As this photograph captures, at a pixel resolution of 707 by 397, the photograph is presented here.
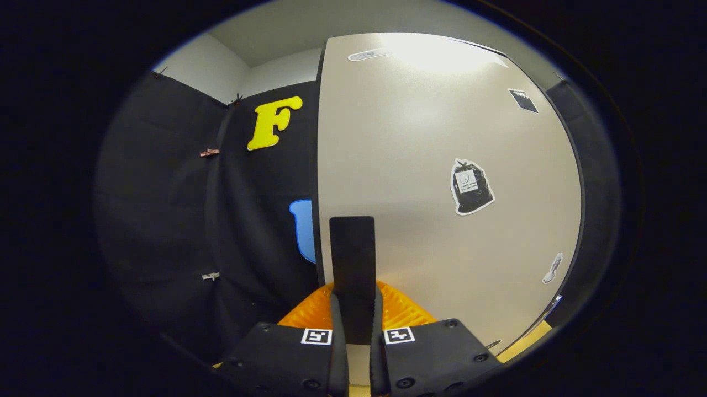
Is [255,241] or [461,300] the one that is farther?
[255,241]

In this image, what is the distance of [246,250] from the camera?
41.9 centimetres

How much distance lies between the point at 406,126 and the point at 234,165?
0.516m

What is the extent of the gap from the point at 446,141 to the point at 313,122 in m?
0.135

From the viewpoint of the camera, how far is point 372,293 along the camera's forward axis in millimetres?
107

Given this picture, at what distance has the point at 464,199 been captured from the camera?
0.139 meters

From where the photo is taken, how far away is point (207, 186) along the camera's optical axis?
1.289ft

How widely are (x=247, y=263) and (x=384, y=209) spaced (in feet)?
1.507

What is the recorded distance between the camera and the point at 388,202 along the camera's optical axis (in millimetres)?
151

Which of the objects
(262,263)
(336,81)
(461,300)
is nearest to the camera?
(461,300)

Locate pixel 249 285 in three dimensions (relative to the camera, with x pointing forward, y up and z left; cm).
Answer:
(39.5, -27.6, 30.7)

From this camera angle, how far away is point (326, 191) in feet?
0.512

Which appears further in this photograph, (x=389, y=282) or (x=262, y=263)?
(x=262, y=263)

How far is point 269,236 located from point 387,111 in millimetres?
456

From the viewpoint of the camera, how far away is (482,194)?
0.137m

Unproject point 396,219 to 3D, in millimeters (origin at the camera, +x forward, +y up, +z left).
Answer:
(148, -16, -36)

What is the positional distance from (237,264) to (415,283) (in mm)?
483

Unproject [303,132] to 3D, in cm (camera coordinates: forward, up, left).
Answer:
(48.9, 24.8, 15.8)

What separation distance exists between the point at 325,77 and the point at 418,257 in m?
0.257

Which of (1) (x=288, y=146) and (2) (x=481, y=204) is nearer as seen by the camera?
(2) (x=481, y=204)

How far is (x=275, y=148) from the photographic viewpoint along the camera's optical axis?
471 mm

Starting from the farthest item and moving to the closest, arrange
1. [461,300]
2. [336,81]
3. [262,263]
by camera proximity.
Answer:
[262,263], [336,81], [461,300]

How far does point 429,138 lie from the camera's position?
0.147m
